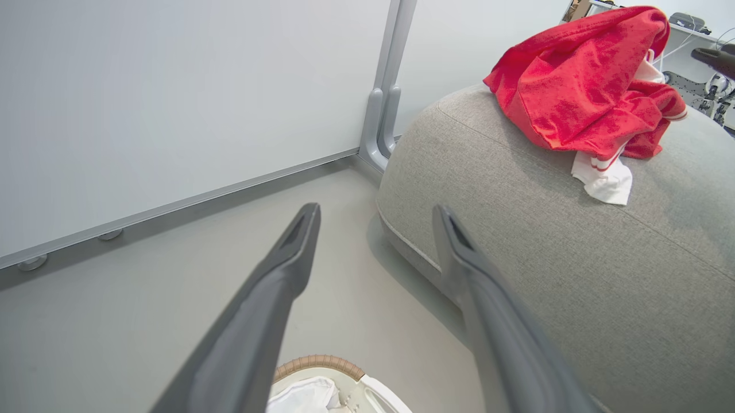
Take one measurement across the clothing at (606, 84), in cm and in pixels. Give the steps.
True span ≈ 18.3 cm
Opposite edges: (546, 148), (667, 20)
Apparent span = √((667 - 546)² + (148 - 20)²) = 176 px
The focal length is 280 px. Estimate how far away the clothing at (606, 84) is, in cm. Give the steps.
Distance from the camera = focal length · true span / apparent span = 280 · 18.3 / 176 = 29.1 cm
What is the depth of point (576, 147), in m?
0.282
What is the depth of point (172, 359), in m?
0.373
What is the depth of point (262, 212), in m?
0.610
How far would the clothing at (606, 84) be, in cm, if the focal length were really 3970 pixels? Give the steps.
Distance from the camera = focal length · true span / apparent span = 3970 · 18.3 / 176 = 412.8 cm
